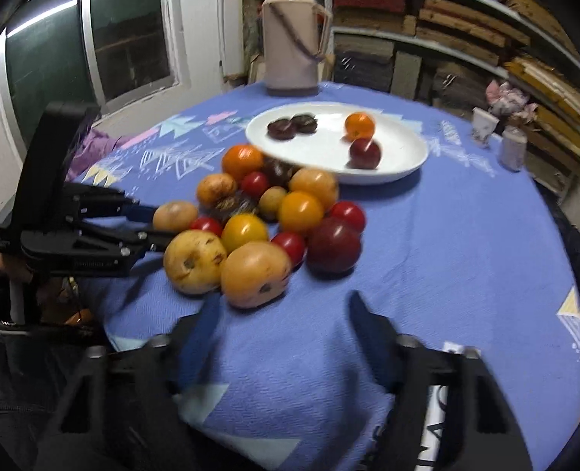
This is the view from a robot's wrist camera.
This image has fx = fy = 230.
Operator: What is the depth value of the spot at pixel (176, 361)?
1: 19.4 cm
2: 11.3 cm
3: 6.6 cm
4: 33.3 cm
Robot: 3: 6.6 cm
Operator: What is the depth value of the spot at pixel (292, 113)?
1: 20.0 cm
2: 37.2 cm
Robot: 2: 37.2 cm
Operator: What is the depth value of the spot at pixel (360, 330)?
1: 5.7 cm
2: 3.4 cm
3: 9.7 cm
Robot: 3: 9.7 cm
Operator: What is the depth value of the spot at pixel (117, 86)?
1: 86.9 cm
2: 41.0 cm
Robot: 1: 86.9 cm
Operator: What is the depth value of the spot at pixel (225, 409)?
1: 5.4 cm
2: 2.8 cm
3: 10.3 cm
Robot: 3: 10.3 cm
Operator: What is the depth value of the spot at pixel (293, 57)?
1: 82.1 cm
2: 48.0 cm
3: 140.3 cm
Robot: 2: 48.0 cm
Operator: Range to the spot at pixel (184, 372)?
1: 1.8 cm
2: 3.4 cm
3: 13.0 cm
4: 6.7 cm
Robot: 4: 6.7 cm
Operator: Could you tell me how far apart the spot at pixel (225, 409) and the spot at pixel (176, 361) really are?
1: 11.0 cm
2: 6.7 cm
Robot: 2: 6.7 cm
